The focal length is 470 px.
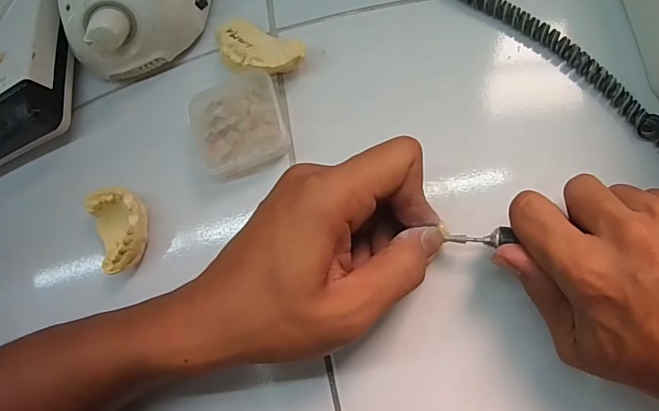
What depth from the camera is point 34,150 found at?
31.4 cm

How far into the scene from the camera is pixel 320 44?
29.0 cm

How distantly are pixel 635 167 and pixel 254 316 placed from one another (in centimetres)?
23.3

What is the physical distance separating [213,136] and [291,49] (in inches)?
2.75

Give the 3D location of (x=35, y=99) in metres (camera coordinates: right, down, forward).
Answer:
(-0.204, -0.080, 0.270)

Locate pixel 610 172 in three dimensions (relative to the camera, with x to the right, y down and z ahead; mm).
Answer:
(166, -25, 243)

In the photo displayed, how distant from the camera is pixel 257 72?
0.28 m

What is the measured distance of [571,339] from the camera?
195 mm

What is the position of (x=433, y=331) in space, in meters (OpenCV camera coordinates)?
(0.058, 0.070, 0.250)

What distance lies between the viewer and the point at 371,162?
204 mm

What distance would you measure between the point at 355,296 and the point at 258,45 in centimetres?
17.5

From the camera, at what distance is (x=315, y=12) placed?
0.29m

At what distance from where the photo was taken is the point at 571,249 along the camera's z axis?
183 millimetres

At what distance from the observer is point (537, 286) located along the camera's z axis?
0.677ft

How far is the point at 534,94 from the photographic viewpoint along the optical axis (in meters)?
0.26
